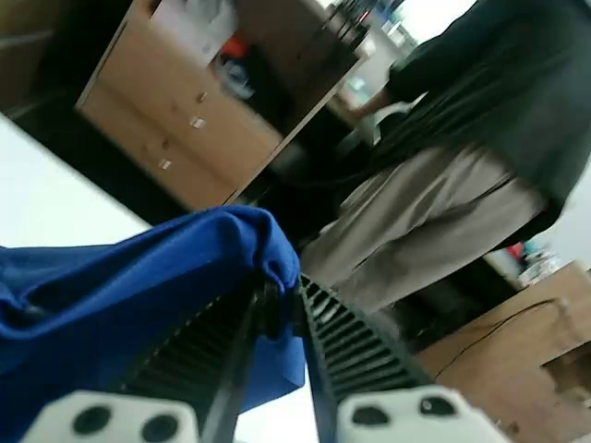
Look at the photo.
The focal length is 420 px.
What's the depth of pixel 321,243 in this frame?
135.4 centimeters
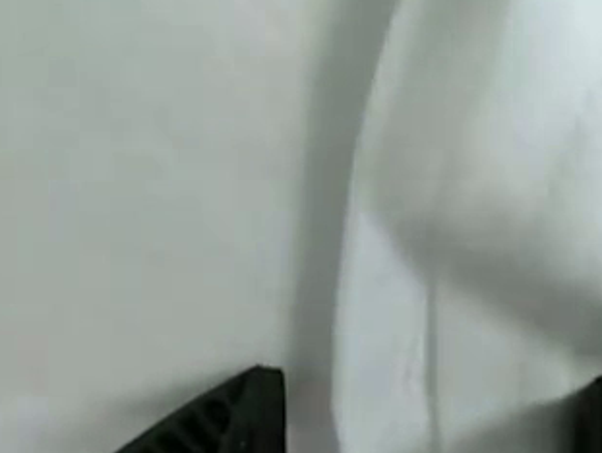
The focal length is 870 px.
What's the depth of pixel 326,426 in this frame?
12.1 centimeters
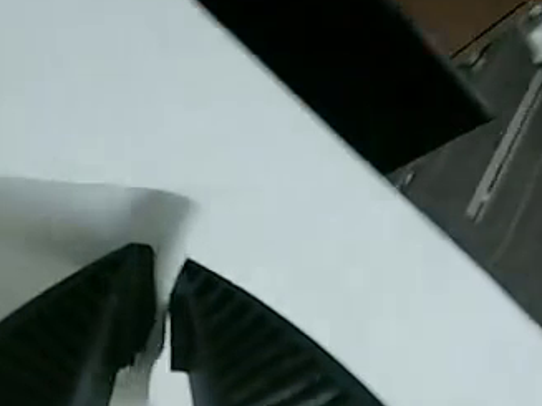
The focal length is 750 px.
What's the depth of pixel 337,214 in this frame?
41.4 centimeters
